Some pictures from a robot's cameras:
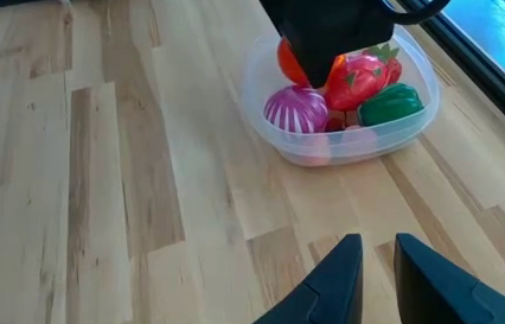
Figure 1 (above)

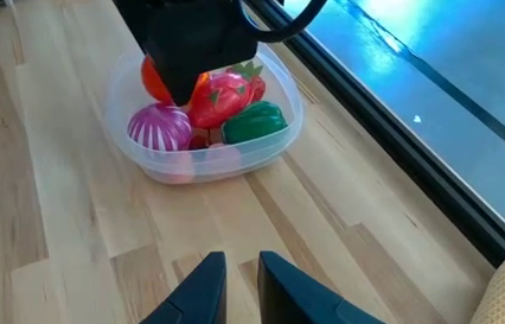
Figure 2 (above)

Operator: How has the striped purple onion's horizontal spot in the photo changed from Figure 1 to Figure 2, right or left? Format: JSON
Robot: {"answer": "left"}
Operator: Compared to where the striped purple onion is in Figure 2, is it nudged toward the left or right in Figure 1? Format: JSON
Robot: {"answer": "right"}
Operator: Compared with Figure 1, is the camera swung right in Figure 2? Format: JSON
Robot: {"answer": "yes"}
